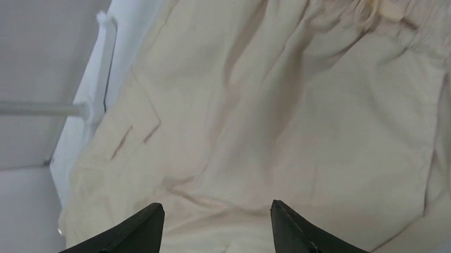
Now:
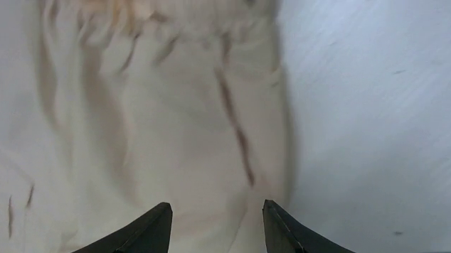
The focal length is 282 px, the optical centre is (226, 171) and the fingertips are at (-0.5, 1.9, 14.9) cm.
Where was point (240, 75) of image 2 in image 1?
out of view
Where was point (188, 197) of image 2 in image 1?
[331, 192]
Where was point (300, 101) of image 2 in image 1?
out of view
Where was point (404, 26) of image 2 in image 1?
out of view
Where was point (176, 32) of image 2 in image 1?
[416, 40]
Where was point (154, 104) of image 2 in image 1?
[348, 97]
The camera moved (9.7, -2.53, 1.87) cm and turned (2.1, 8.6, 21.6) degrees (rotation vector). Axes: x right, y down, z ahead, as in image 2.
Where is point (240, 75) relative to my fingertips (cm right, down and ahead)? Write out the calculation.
Match in image 1: out of view, so can't triangulate
Estimated depth ≈ 20.1 cm
Right of the camera = (x - centre x) × depth / focal length = (240 - 226) × 20.1 / 282 = 1.0 cm
Down from the camera = (y - centre y) × depth / focal length = (75 - 171) × 20.1 / 282 = -6.8 cm
From the fingertips = (right, down, depth) - fingertips = (1.0, -6.8, 20.1) - (-0.5, 1.9, 14.9) = (1.5, -8.7, 5.2) cm
Is that point where the fingertips would close? no
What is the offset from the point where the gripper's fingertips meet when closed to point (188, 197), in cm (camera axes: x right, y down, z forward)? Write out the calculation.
Match in image 1: (331, 192)
Lens distortion: small
Without the rotation = (331, 192) rotated by (-2.1, -8.6, -21.6) degrees = (288, 170)
Disparity in x = 288 - 188 = 100 px
Pixels from centre = 288 - 226 = 62 px
Depth = (focal length × move right - pixels from centre × move ahead) / disparity = (282 × 9.7 - 62 × 1.87) / 100 = (2735.4 - 115.94) / 100 = 2619.46 / 100 = 26.2 cm
Right of the camera = (x - centre x) × depth / focal length = (188 - 226) × 26.2 / 282 = -3.5 cm
Down from the camera = (y - centre y) × depth / focal length = (197 - 171) × 26.2 / 282 = 2.4 cm
From the fingertips = (right, down, depth) - fingertips = (-3.5, 2.4, 26.2) - (-0.5, 1.9, 14.9) = (-3.0, 0.5, 11.3) cm
Is that point where the fingertips would close? no
